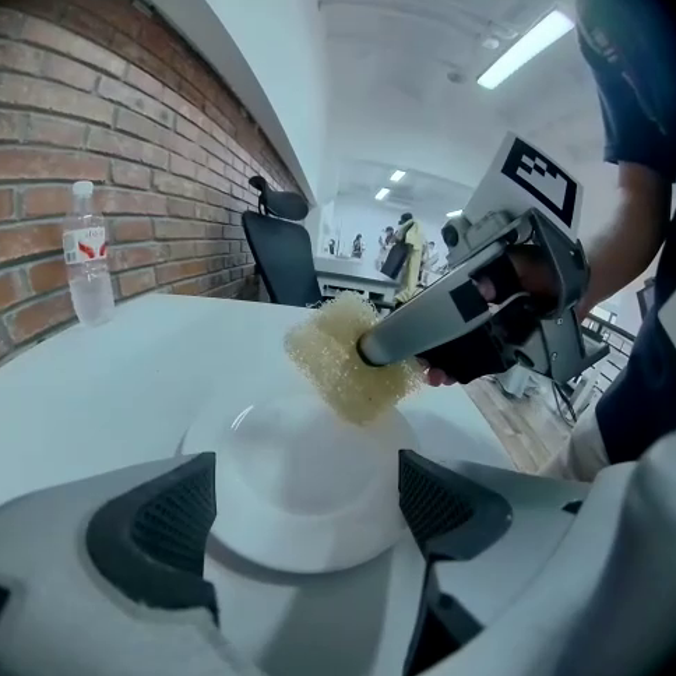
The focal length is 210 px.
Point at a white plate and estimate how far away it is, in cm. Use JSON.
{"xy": [306, 486], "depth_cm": 11.1}
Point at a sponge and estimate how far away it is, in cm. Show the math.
Pixel: (356, 388)
Endpoints: (314, 311), (392, 407)
Apparent span = √((392 - 314)² + (407 - 311)²) = 124 px
Physical span ≈ 8.2 cm
Distance from the camera = focal length × physical span / apparent span = 210 × 8.2 / 124 = 13.9 cm
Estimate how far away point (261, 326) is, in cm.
31.8
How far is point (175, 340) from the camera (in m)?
0.250
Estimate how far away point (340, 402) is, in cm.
13.3
